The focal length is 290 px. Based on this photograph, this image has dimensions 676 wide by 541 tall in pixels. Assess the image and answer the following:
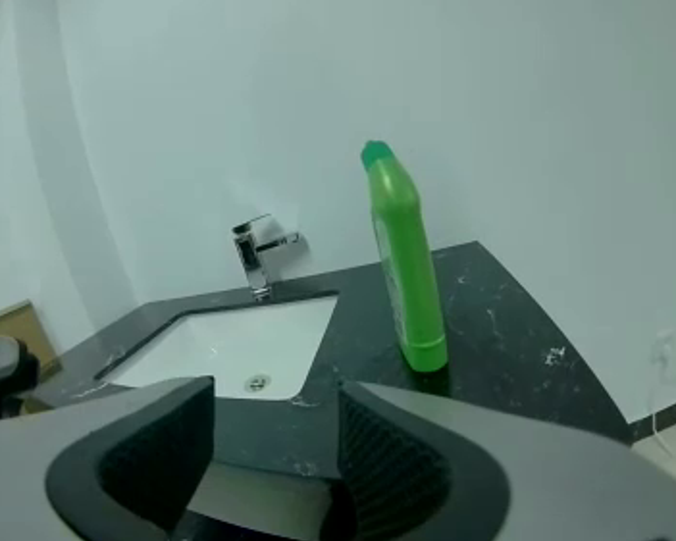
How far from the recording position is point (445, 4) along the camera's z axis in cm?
44.7

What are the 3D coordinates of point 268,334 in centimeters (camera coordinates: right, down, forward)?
(-12.2, 11.6, 51.0)

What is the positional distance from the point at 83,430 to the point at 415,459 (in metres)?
0.088

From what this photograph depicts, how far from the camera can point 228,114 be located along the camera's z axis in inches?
23.34

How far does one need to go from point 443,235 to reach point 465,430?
58.5 cm

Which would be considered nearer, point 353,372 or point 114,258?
point 353,372

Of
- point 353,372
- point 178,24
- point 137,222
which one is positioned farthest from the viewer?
point 137,222

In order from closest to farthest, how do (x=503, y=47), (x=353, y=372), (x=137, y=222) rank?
(x=353, y=372), (x=503, y=47), (x=137, y=222)

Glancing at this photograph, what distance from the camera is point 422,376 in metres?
0.288

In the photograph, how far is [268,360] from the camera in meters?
0.422

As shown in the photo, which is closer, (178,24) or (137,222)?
(178,24)

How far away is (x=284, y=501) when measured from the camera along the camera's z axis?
0.676 feet

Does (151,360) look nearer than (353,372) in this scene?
No

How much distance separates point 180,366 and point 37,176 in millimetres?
708

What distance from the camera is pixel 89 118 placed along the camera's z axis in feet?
2.093

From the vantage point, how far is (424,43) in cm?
48.5

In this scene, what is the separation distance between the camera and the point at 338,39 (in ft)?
1.654

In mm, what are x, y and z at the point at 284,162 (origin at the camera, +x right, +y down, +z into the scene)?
(-118, -244, 618)

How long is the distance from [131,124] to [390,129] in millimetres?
706

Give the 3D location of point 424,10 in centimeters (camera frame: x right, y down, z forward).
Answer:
(19.9, -51.3, 45.8)

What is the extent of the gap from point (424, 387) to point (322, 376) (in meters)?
0.116

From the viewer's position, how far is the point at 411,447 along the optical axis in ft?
0.245

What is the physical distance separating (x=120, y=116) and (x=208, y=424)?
932mm
